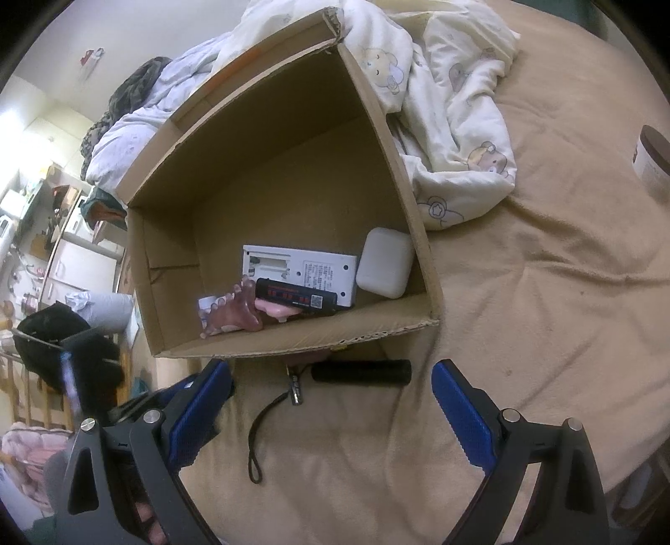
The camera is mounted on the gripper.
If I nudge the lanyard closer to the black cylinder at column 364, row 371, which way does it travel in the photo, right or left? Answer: Right
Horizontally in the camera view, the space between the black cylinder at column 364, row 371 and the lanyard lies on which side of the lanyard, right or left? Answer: Right
